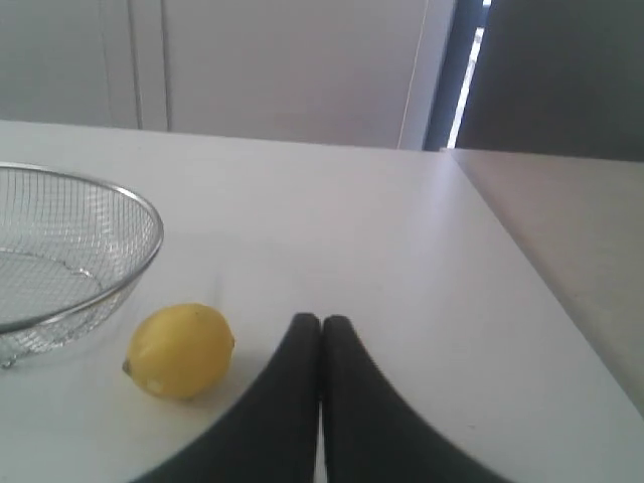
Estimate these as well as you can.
1. Is the basket at 141,211 closer to the image's left edge than to its right edge?
yes
2. With x growing to the right, is centre_x minus the lemon at 179,348's x less than zero?
no
3. After a horizontal flip of this frame, like a selfie preview, where would the basket at 141,211 appear: right or left?
right
